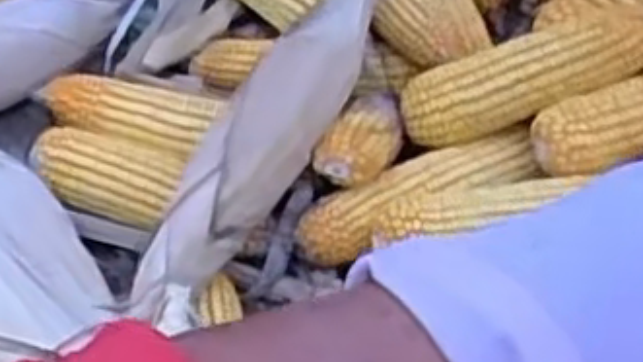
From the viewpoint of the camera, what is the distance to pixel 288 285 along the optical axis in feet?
2.88

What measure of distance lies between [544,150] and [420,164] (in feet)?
0.30

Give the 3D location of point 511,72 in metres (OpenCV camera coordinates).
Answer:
(0.135, -0.076, 0.886)

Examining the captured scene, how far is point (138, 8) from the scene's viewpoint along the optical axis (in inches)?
39.60

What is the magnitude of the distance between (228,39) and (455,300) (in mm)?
676

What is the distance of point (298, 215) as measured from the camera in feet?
2.92

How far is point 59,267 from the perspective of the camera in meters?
0.80

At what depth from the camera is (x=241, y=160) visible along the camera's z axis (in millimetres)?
812

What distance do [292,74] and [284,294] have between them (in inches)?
6.18

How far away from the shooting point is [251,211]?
0.82 meters

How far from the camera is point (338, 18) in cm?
87.9

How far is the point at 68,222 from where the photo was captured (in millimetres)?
863

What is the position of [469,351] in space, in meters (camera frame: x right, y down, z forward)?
(0.040, 0.046, 0.332)

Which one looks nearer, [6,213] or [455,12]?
[6,213]

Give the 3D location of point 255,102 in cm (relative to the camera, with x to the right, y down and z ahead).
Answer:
(-4.4, -5.3, 82.6)

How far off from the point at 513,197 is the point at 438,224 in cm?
5.5

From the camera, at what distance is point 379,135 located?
2.848ft

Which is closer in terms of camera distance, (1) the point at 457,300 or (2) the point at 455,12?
(1) the point at 457,300

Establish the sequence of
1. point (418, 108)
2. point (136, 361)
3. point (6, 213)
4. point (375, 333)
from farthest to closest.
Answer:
point (418, 108), point (6, 213), point (375, 333), point (136, 361)

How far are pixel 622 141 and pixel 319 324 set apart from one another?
566mm

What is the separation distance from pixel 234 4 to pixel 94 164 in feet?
0.65

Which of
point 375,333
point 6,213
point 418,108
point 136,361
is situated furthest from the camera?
point 418,108

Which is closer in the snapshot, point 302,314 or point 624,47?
point 302,314
